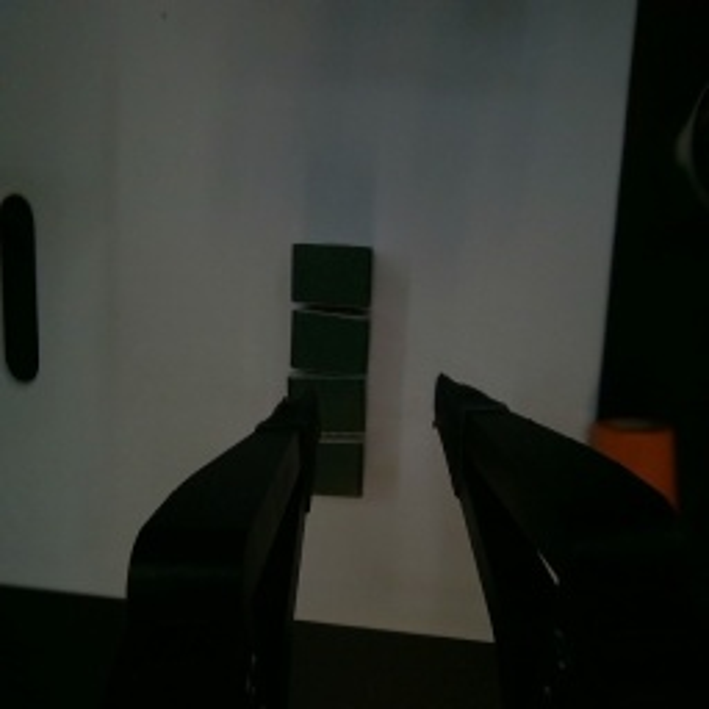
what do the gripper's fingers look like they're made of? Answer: dark plastic, it seems
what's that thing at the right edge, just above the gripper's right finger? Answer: it's an orange object that looks like a cylinder, partly hidden by the finger.
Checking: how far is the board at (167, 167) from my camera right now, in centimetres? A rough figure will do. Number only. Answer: 26
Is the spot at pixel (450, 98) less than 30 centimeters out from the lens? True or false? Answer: True.
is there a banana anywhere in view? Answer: no, there's no banana in view.
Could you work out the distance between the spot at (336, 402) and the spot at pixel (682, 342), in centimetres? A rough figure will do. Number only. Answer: 20
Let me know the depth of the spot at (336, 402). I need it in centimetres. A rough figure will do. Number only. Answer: 24
